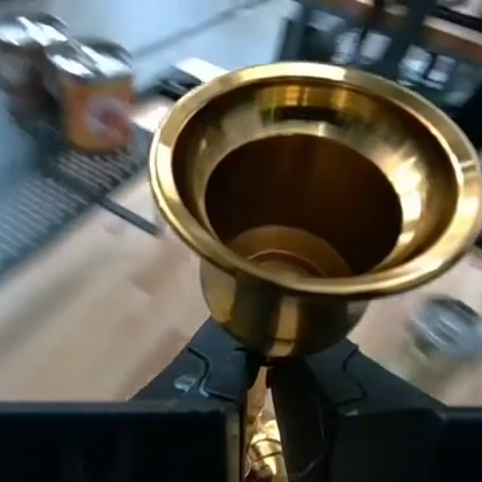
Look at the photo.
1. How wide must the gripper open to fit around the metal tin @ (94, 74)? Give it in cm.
~7.3 centimeters
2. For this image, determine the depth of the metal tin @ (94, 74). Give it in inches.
~15.6 inches
